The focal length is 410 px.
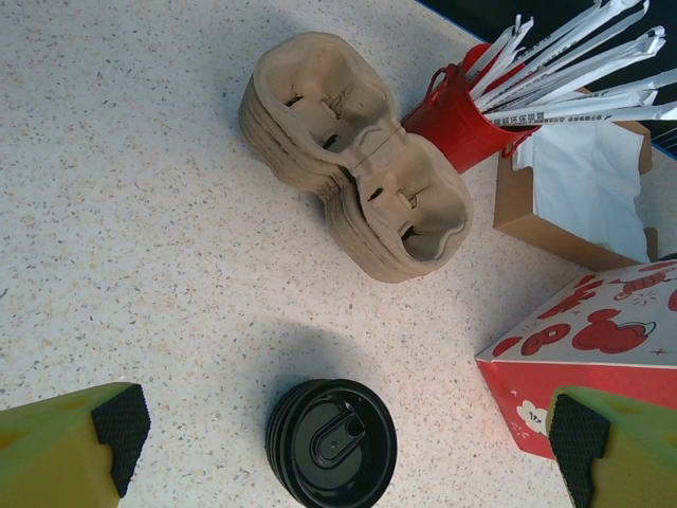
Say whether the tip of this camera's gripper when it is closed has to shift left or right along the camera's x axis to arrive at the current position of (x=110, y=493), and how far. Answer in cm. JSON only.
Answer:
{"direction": "left", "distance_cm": 4.7}

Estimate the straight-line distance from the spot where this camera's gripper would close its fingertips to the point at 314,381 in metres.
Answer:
0.246

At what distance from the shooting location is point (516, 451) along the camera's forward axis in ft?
1.407

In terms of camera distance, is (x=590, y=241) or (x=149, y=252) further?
(x=590, y=241)

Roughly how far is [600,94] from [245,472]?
0.424 metres

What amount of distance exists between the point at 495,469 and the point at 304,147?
0.366 meters

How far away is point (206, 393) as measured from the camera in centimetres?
32.6

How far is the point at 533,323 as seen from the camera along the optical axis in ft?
1.456

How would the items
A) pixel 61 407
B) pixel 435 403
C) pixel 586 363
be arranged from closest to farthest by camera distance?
1. pixel 61 407
2. pixel 586 363
3. pixel 435 403

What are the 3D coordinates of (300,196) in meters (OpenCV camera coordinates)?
(-0.036, -0.055, 0.397)

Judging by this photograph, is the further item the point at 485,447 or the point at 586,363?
the point at 485,447

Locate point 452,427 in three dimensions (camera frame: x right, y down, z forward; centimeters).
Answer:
(11.3, 17.2, 40.5)

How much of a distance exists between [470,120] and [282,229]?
0.196 meters

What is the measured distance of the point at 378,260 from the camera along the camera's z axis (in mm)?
336

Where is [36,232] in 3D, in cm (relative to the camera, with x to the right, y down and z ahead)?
(-22.6, -1.6, 30.5)

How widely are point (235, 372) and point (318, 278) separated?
11.0 centimetres

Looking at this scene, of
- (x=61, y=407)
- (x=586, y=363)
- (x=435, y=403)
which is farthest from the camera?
(x=435, y=403)

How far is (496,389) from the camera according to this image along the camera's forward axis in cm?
41.7

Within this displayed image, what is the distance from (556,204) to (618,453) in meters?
0.461

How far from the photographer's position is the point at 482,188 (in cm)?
49.3

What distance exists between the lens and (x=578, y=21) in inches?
13.36

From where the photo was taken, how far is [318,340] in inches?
14.66

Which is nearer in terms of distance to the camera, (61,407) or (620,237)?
(61,407)

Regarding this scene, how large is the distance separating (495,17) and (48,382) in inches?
25.01

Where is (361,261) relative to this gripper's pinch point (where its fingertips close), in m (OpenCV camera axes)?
(0.018, -0.027, 0.257)

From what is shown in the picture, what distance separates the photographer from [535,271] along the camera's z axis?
49.8cm

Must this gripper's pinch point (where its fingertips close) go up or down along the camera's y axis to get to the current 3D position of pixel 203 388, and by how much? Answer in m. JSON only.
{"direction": "down", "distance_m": 0.073}
